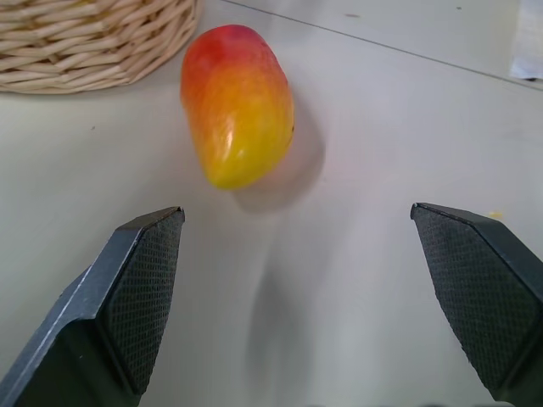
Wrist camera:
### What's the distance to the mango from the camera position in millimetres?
146 mm.

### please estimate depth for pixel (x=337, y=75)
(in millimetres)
233 mm.

